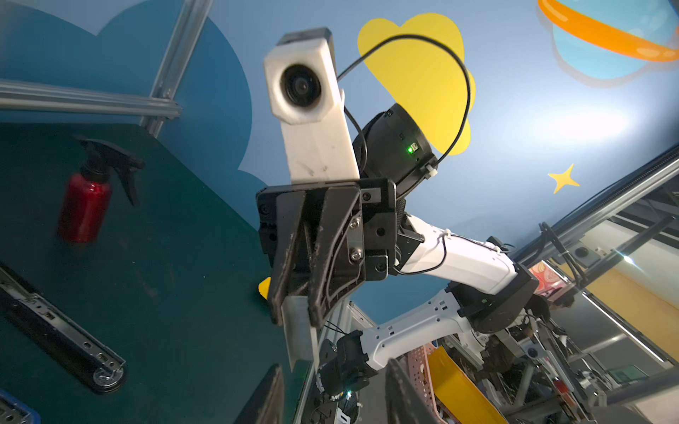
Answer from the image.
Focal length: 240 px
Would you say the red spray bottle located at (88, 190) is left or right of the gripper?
left

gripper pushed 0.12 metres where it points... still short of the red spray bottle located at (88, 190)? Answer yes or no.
yes

